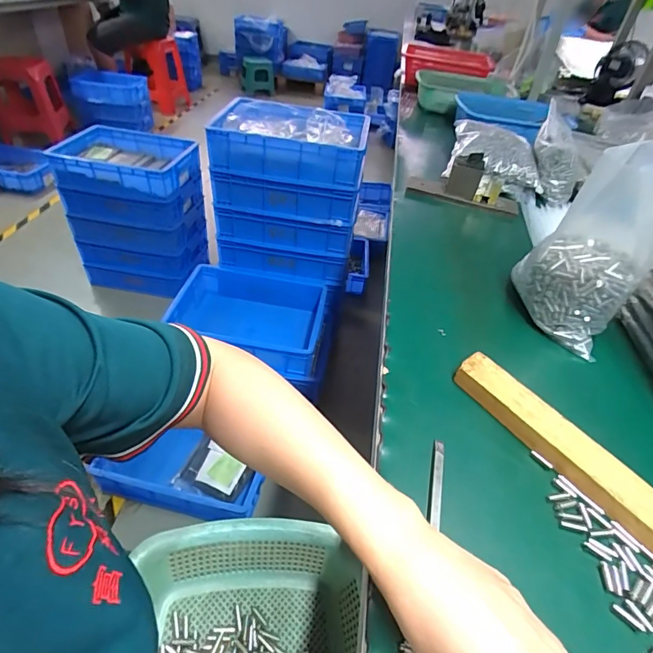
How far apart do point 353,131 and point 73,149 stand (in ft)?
3.192

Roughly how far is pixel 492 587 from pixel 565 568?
12.7 cm

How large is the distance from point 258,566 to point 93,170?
1329 mm

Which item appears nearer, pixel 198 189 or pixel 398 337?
pixel 398 337

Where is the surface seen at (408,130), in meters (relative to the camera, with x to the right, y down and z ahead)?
(0.247, -0.586, 1.253)

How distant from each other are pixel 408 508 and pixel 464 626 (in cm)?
6.6

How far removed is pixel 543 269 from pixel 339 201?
2.298 ft

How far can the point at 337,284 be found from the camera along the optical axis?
1.280 metres

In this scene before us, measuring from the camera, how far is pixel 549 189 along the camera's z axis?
31.68 inches

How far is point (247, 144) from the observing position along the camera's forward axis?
3.412 feet

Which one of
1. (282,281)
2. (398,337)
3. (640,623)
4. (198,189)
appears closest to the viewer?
(640,623)

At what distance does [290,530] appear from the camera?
39.8 centimetres

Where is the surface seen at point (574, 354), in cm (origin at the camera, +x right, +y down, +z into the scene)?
(30.4, 3.5, 51.3)

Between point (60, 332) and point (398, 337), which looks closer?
point (60, 332)

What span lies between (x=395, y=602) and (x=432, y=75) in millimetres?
1404

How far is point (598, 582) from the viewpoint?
0.318m

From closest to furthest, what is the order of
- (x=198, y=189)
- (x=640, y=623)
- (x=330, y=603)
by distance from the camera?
(x=640, y=623)
(x=330, y=603)
(x=198, y=189)

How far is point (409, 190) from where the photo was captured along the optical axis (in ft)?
2.641

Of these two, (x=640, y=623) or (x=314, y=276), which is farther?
(x=314, y=276)

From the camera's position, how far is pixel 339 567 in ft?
1.329

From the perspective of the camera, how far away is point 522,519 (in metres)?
0.353

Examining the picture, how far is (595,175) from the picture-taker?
1.442 feet

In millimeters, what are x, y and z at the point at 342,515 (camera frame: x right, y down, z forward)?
(10, 117, 258)
